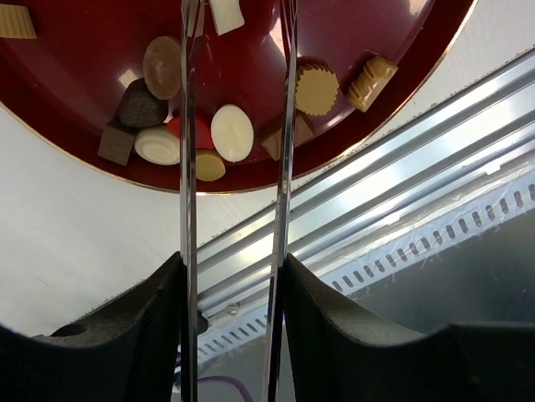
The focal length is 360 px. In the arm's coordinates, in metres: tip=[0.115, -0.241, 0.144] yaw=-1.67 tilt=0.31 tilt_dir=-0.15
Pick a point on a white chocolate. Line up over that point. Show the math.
White chocolate: pixel (232, 131)
Spot straight below the gripper: (231, 154)
Offset right in the picture ≈ 0.001 m
Offset up in the picture ≈ 0.016 m
Picture right, in the arm's axes = (cos(yaw), sin(yaw)) = (cos(-1.67), sin(-1.67)) = (-0.099, -0.995)
Picture up, in the arm's axes = (-sin(yaw), cos(yaw)) = (0.995, -0.099)
Move = offset right × picture right + offset up × picture up = 0.001 × (-0.099, -0.995) + 0.016 × (0.995, -0.099) = (0.016, -0.003) m
New position = tip + move = (0.115, -0.241) + (0.016, -0.003) = (0.131, -0.244) m
Length of the move = √(0.016² + (-0.003)²) = 0.016 m
Lined up before moving (within 0.02 m)? 0.016 < 0.02, so yes
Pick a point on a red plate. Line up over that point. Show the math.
Red plate: pixel (62, 80)
Spot straight below the gripper: (231, 154)
Offset right in the picture ≈ -0.109 m
Offset up in the picture ≈ 0.045 m
Picture right, in the arm's axes = (cos(yaw), sin(yaw)) = (cos(-1.67), sin(-1.67)) = (-0.099, -0.995)
Picture up, in the arm's axes = (-sin(yaw), cos(yaw)) = (0.995, -0.099)
Move = offset right × picture right + offset up × picture up = -0.109 × (-0.099, -0.995) + 0.045 × (0.995, -0.099) = (0.056, 0.104) m
New position = tip + move = (0.115, -0.241) + (0.056, 0.104) = (0.171, -0.137) m
Length of the move = √(0.056² + 0.104²) = 0.118 m
Lined up before moving (within 0.02 m)? 0.118 ≥ 0.02, so no
